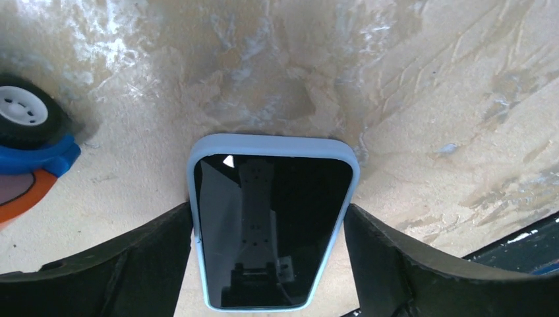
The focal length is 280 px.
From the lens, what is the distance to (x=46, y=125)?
9.7cm

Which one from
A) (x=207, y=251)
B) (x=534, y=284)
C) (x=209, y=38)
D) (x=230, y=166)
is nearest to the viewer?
(x=534, y=284)

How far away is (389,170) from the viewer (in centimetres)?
14.2

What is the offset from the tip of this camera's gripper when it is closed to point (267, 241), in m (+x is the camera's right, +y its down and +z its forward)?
(0.000, 0.018, 0.002)

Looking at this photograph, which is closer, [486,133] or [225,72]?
[225,72]

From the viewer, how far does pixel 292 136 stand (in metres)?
0.124

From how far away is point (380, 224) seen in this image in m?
0.110

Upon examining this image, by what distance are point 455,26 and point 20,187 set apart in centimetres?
15.8

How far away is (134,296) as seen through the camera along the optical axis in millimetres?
87

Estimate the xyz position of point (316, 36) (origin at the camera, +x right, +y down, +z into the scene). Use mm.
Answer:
(11, -43, 98)

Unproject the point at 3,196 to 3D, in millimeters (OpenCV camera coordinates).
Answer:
(-88, 11, 88)

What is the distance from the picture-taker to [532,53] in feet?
0.353

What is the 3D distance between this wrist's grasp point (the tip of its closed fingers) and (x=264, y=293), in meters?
0.066

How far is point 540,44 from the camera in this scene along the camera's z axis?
10.6 centimetres

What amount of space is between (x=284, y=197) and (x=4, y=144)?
0.329 feet

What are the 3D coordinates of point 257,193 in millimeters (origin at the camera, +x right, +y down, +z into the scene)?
(-12, 15, 130)

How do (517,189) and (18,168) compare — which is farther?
(517,189)

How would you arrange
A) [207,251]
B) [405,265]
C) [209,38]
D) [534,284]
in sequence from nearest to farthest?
[534,284] → [405,265] → [209,38] → [207,251]

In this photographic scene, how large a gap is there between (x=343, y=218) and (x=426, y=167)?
0.049 meters

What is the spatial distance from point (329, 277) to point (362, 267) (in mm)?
104

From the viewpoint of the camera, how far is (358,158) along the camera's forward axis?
13.6 cm

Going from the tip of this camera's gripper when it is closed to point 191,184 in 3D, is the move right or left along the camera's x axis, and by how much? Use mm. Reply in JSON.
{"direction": "left", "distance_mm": 33}

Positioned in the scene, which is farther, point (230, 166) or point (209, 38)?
point (230, 166)

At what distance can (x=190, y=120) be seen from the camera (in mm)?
115

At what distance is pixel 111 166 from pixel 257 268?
94 mm

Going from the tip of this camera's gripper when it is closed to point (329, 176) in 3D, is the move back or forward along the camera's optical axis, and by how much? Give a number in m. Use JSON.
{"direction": "back", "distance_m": 0.022}

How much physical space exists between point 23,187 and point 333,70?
11.4cm
